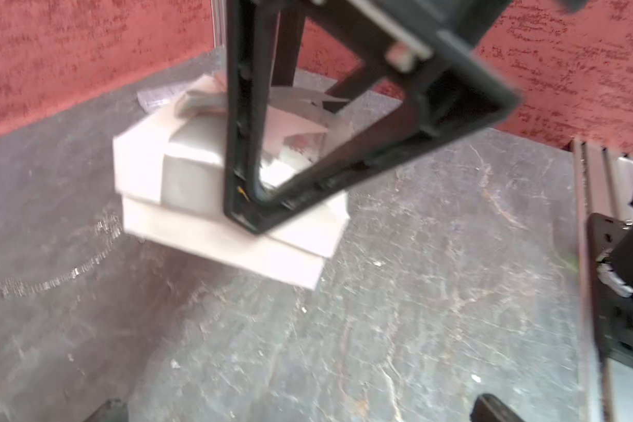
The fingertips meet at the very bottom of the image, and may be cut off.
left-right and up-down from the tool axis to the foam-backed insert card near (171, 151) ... 3.9 cm to the left, 5.7 cm up
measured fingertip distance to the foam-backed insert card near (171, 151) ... 8.0 cm
